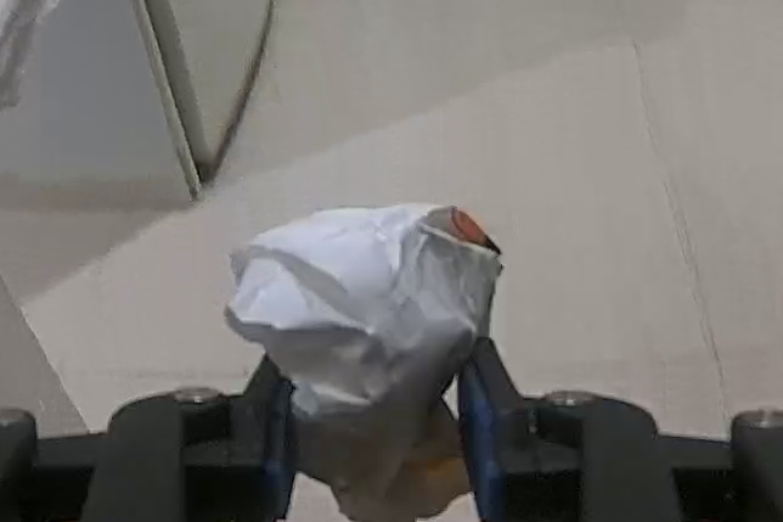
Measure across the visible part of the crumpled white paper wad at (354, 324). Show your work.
Actual size ≈ 4.2 cm
Opposite edges: (324, 485), (377, 207)
Size in pixels = √((377 − 324)² + (485 − 207)²) = 283 px
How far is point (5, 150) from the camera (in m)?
1.25
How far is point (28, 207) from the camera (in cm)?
132.3
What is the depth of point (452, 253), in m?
0.13
